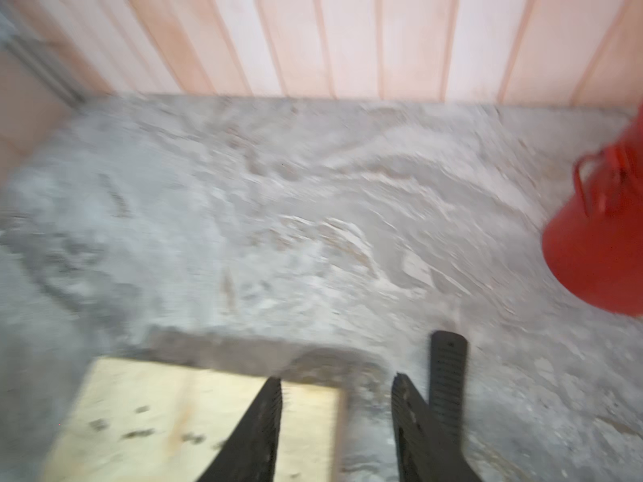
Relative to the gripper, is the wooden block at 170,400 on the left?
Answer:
yes
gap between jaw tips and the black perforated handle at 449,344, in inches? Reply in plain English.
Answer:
Straight-line range from the fingertips to the black perforated handle at 449,344: 5.3 in.
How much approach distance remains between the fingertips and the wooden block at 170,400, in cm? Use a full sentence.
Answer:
The forward offset of the wooden block at 170,400 from the gripper's fingertips along the gripper's pointing direction is 6.4 cm.
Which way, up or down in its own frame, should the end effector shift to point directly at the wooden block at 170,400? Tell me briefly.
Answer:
Move the gripper down.
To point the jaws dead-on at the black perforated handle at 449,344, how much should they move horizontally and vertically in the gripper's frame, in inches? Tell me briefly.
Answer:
It's 3.2 in right and 2.7 in down.
